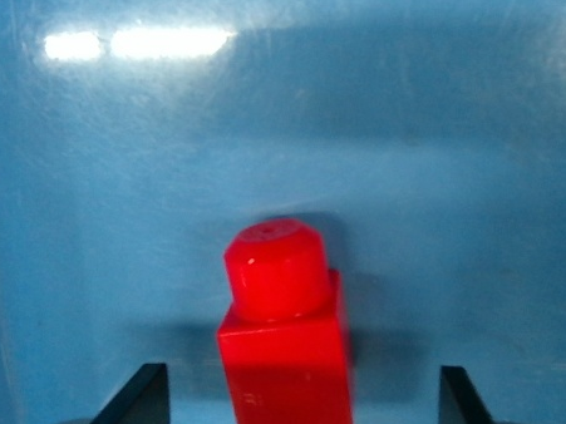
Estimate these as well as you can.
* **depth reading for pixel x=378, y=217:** 0.139 meters
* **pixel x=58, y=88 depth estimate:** 0.139 meters
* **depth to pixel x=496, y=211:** 0.134 meters
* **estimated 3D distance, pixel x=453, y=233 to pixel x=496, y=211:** 0.014 meters
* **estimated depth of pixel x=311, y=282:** 0.120 meters
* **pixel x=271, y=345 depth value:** 0.119 meters
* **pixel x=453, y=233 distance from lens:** 0.138 meters
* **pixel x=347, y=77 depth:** 0.129 meters
